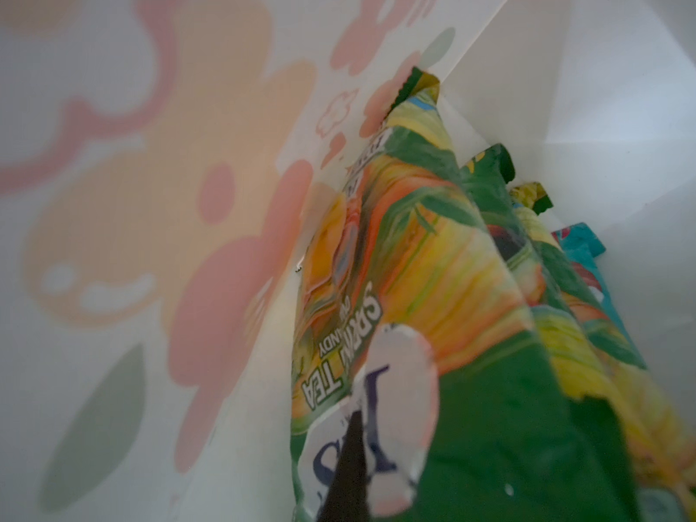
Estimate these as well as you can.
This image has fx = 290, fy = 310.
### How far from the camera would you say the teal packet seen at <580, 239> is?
About 14.4 cm

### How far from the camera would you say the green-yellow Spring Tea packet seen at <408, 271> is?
About 7.9 cm

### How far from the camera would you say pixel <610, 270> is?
About 13.7 cm

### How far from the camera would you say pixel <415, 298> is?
About 7.5 cm

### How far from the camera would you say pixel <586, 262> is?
About 14.1 cm

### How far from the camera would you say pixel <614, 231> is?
About 13.8 cm

